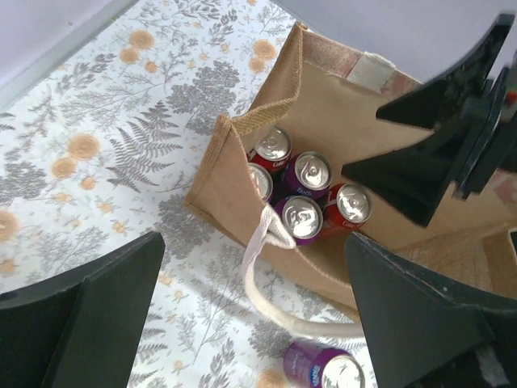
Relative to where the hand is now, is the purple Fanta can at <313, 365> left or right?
right
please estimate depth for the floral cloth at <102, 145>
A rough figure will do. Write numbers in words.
eighteen inches
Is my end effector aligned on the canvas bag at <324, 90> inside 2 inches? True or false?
false
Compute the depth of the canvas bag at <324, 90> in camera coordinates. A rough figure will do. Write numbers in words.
thirteen inches
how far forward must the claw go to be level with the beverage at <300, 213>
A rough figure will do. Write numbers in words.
six inches
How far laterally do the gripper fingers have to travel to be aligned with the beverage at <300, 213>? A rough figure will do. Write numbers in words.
right: two inches
